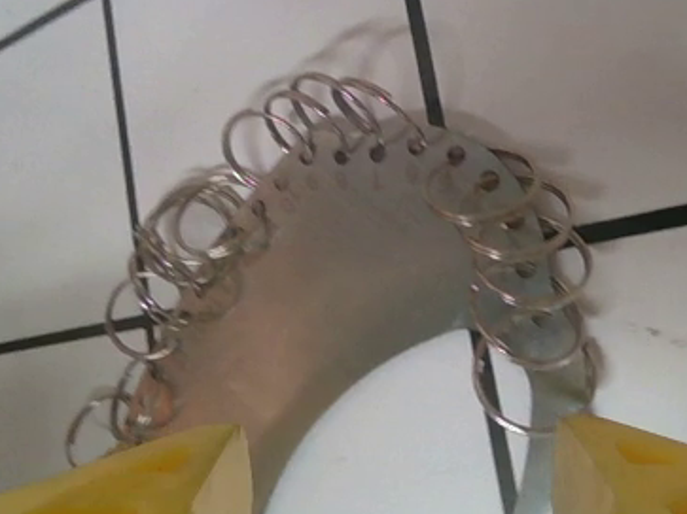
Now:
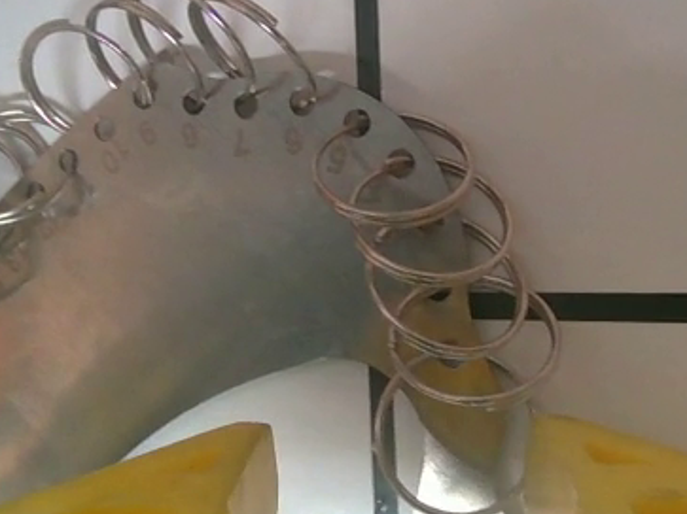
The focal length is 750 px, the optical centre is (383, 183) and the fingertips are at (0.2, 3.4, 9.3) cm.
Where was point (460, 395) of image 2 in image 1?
[547, 352]
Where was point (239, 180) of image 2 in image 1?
[377, 207]
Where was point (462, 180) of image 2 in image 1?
[533, 186]
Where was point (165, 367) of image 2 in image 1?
[339, 352]
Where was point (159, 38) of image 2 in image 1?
[314, 114]
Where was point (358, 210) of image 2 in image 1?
[462, 218]
